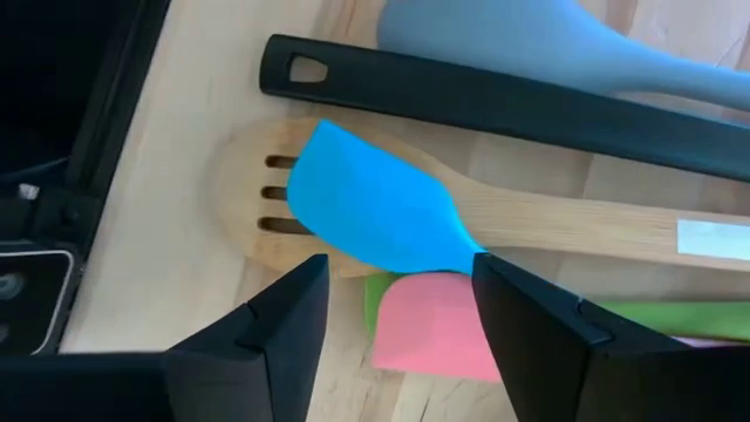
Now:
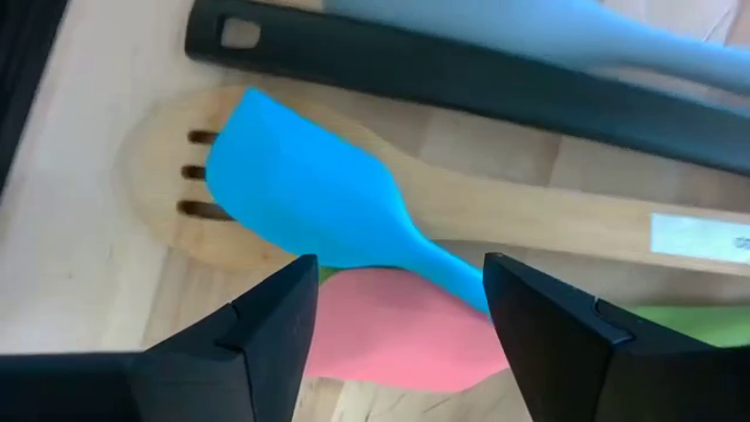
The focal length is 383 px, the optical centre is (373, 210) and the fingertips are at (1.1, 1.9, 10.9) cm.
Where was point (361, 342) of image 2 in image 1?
[421, 338]
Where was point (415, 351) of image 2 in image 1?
[473, 344]
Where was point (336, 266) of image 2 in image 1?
[400, 272]
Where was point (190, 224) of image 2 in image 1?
[269, 238]
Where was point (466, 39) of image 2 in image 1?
[494, 68]
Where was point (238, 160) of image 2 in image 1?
[317, 182]
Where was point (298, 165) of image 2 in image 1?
[370, 186]
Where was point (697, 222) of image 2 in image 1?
[719, 226]
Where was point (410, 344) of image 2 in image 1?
[469, 338]
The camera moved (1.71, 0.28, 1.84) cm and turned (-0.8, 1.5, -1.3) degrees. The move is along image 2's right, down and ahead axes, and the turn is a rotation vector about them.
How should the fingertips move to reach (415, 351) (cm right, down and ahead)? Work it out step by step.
Match in image 1: (473, 344)
Lens distortion: small
With the camera's turn undone = (473, 344) rotated by (0.8, -1.5, 1.3) degrees = (459, 339)
Parallax in x = 459 - 415 = 44 px
Pixels from centre = 459 - 373 = 86 px
Depth = (focal length × move right - pixels from centre × move ahead) / parallax = (383 × 1.71 - 86 × 1.84) / 44 = (654.93 - 158.24) / 44 = 496.69 / 44 = 11.3 cm
Right of the camera = (x - centre x) × depth / focal length = (415 - 373) × 11.3 / 383 = 1.2 cm
Down from the camera = (y - centre y) × depth / focal length = (351 - 210) × 11.3 / 383 = 4.2 cm
From the fingertips = (right, down, depth) - fingertips = (1.2, 4.2, 11.3) - (1.1, 1.9, 10.9) = (0.1, 2.3, 0.4) cm
Would the fingertips close on that exact spot? no
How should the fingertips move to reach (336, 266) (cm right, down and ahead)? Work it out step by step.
Match in image 1: (400, 272)
Lens distortion: small
With the camera's turn undone = (400, 272) rotated by (0.8, -1.5, 1.3) degrees = (389, 267)
Parallax in x = 389 - 336 = 53 px
Pixels from centre = 389 - 373 = 16 px
Depth = (focal length × move right - pixels from centre × move ahead) / parallax = (383 × 1.71 - 16 × 1.84) / 53 = (654.93 - 29.44) / 53 = 625.49 / 53 = 11.8 cm
Right of the camera = (x - centre x) × depth / focal length = (336 - 373) × 11.8 / 383 = -1.1 cm
Down from the camera = (y - centre y) × depth / focal length = (266 - 210) × 11.8 / 383 = 1.7 cm
From the fingertips = (right, down, depth) - fingertips = (-1.1, 1.7, 11.8) - (1.1, 1.9, 10.9) = (-2.2, -0.2, 0.9) cm
Would the fingertips close on that exact spot? maybe
